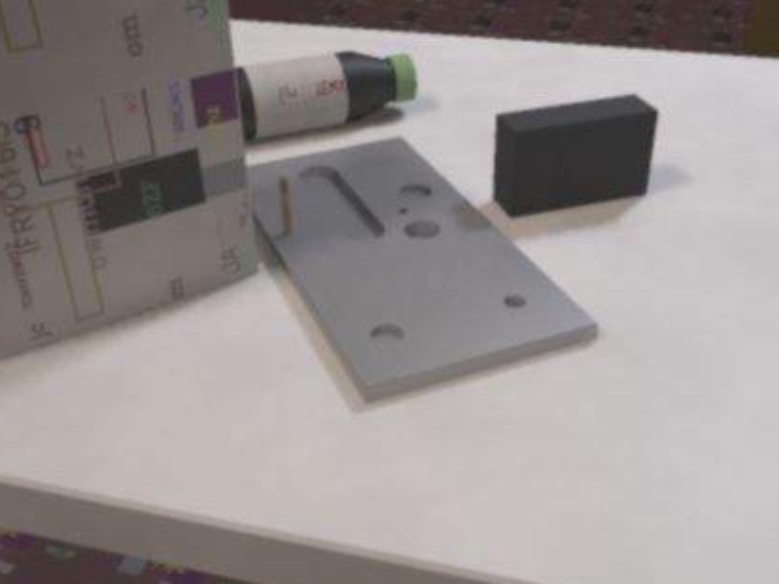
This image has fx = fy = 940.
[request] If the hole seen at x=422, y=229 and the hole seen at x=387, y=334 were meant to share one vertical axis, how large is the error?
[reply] 0.09 meters
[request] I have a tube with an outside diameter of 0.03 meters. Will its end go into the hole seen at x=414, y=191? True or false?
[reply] False
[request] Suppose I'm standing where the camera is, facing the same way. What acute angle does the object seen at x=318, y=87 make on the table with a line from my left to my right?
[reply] 21°
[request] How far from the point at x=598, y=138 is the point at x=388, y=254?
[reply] 0.13 meters
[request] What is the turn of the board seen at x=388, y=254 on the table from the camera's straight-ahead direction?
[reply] 22°
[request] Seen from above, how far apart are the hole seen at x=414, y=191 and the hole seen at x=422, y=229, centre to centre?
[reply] 0.04 meters
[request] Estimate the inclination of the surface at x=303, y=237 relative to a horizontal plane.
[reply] 1°
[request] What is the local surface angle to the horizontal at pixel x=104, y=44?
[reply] 90°
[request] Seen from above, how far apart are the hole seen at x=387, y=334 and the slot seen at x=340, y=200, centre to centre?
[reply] 0.12 meters
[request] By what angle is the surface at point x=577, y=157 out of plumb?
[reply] 0°
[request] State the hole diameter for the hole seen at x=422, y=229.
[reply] 0.02 meters
